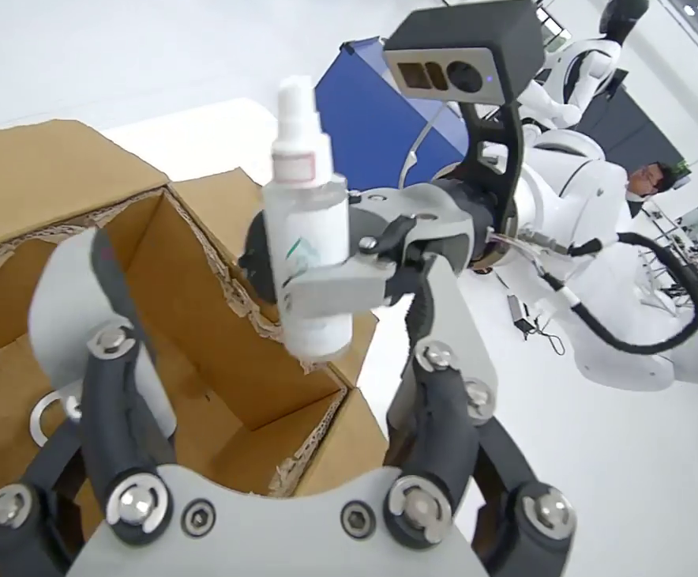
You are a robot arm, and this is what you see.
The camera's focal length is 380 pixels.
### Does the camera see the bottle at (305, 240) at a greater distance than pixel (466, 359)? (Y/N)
Y

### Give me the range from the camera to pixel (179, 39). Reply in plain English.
Pixel (179, 39) is at a depth of 194.3 cm.

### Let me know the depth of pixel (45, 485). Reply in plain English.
From the look of it, pixel (45, 485) is 6.5 cm from the camera.

